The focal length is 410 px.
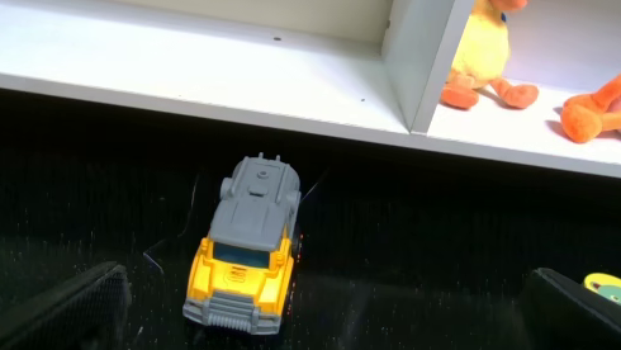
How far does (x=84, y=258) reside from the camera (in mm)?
275

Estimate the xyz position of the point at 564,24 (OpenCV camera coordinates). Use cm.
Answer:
(26.0, -15.4, 41.9)

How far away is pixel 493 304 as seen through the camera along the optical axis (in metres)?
0.304

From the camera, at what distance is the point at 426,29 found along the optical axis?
300 millimetres

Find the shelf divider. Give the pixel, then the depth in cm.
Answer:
[442,28], 26.8 cm

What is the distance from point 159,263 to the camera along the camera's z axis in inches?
11.09

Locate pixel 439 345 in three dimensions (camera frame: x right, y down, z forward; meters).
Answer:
(0.083, 0.110, 0.268)

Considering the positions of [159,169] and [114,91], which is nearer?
[114,91]

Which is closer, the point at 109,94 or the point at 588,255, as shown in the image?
the point at 109,94

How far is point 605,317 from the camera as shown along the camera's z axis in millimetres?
74

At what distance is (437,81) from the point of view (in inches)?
11.16

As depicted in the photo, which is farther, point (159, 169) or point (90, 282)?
point (159, 169)

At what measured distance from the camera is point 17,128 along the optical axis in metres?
0.375

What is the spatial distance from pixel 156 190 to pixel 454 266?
0.820ft

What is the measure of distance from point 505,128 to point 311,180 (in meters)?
0.173

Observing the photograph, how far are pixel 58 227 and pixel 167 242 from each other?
7.9cm

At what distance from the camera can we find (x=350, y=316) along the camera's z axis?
0.275m

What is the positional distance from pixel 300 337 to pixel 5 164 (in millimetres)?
283
